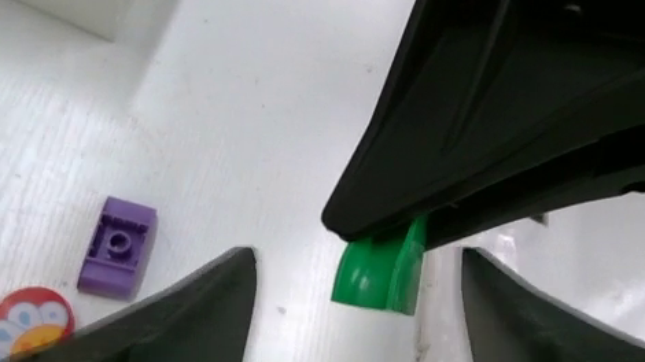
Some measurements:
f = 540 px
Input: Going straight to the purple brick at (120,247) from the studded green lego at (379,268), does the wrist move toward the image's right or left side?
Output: left
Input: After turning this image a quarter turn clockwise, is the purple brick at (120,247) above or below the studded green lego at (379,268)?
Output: above
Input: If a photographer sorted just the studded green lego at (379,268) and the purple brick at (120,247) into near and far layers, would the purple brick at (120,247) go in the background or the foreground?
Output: the background
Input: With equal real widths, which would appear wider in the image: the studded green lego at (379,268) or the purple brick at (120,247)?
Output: the studded green lego
